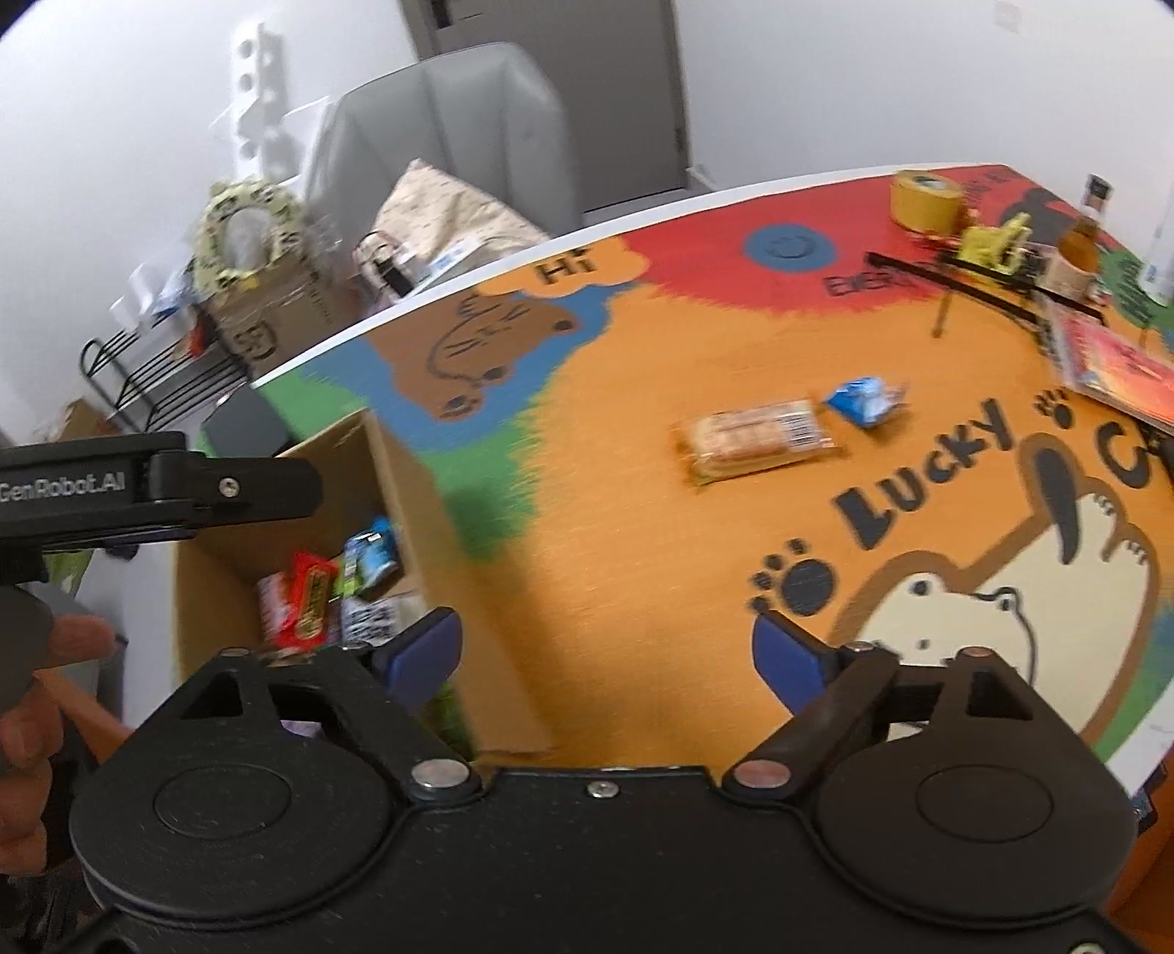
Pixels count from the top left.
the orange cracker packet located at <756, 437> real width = 4 cm
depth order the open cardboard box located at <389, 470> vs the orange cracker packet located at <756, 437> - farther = the orange cracker packet
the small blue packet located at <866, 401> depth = 32 cm
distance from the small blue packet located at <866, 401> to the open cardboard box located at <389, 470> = 29 cm
